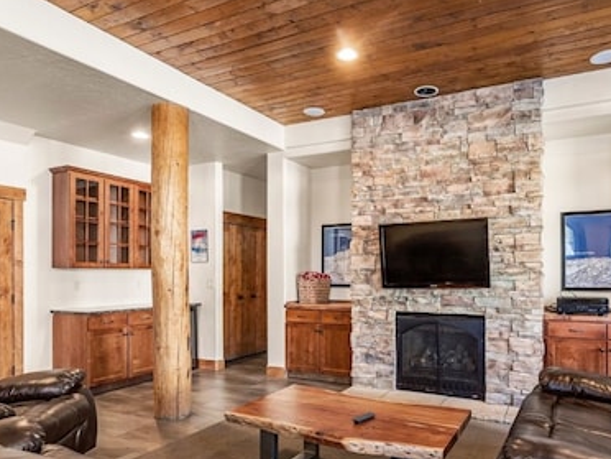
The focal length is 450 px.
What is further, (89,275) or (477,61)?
(89,275)

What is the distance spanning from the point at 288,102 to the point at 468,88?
1.88 m

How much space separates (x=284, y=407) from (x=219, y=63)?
291 centimetres

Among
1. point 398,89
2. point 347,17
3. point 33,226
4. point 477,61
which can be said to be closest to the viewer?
point 347,17

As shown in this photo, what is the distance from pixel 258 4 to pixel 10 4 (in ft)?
4.84

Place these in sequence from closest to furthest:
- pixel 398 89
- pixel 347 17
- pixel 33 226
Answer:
pixel 347 17 < pixel 398 89 < pixel 33 226

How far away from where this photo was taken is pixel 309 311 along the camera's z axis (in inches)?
212

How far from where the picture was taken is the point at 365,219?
503cm

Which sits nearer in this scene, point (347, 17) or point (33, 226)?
point (347, 17)

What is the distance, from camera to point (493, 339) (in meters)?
4.20

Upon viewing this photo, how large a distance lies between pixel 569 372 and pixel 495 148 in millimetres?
2322

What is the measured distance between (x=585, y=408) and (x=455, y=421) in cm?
94

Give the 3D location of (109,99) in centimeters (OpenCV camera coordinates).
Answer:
(-162, -108, 417)

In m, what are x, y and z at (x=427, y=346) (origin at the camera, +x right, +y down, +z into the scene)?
(1.33, 1.26, 4.58)

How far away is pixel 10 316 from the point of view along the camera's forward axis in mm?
5030

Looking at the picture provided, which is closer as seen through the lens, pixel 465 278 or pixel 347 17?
pixel 347 17

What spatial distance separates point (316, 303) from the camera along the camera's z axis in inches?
218

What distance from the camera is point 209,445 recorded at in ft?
11.1

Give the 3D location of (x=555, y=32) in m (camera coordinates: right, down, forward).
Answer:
(1.90, -1.48, 3.28)

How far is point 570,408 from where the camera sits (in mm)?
2514

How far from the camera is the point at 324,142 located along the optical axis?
5.50 m

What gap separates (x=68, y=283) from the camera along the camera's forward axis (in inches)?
219

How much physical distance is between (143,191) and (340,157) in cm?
259
